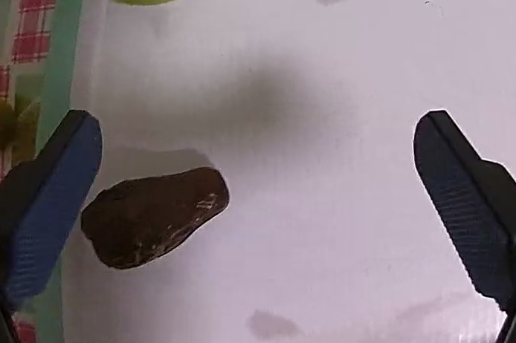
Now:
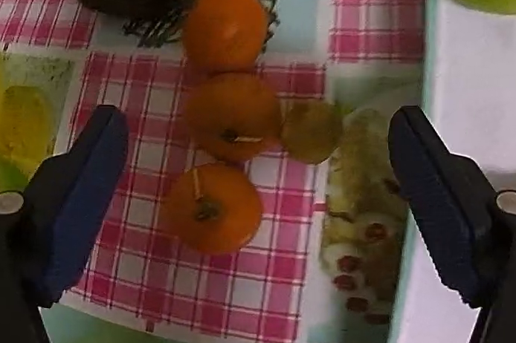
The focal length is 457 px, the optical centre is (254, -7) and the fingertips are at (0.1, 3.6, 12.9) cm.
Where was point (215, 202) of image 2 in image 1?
out of view
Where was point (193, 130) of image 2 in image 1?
out of view
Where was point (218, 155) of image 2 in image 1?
out of view
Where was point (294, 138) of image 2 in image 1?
out of view
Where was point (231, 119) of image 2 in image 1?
out of view
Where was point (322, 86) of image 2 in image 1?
[7, 84]
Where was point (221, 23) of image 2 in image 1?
out of view
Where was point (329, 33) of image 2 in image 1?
[14, 38]
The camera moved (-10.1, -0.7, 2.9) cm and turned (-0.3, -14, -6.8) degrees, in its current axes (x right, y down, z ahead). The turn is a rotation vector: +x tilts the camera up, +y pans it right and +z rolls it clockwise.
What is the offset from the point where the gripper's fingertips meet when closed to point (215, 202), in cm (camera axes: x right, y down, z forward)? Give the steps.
Match in image 1: out of view, so can't triangulate
Depth by eye ≈ 14.5 cm
Right of the camera ≈ -1.3 cm
Down from the camera ≈ 7.2 cm
Offset = (right, down, depth) - fingertips = (-1.3, 7.2, 14.5) - (0.1, 3.6, 12.9) = (-1.4, 3.6, 1.6) cm
Between the fingers? no
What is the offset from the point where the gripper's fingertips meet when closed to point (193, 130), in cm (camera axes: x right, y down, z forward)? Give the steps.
Match in image 1: out of view, so can't triangulate
Depth by eye ≈ 16.7 cm
Right of the camera ≈ -2.3 cm
Down from the camera ≈ 5.2 cm
Offset = (right, down, depth) - fingertips = (-2.3, 5.2, 16.7) - (0.1, 3.6, 12.9) = (-2.4, 1.6, 3.8) cm
Between the fingers? no
